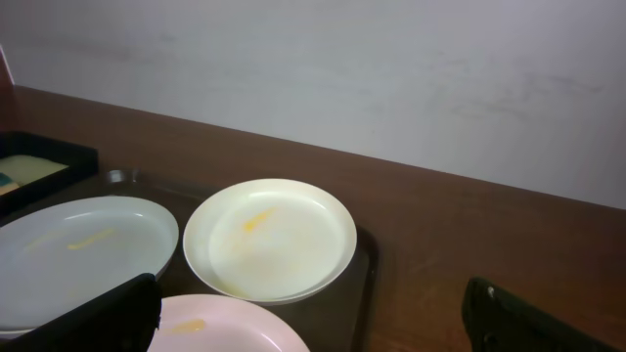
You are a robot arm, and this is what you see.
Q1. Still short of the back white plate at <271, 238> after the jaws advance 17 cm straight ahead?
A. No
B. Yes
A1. B. Yes

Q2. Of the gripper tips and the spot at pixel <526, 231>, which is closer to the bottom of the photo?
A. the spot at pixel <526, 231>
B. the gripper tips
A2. B. the gripper tips

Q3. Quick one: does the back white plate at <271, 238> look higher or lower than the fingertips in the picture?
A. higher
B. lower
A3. A. higher

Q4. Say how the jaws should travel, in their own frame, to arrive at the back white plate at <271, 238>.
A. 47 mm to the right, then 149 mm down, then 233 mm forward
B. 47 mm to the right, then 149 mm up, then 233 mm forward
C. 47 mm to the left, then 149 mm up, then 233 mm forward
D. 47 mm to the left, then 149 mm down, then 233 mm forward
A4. D. 47 mm to the left, then 149 mm down, then 233 mm forward

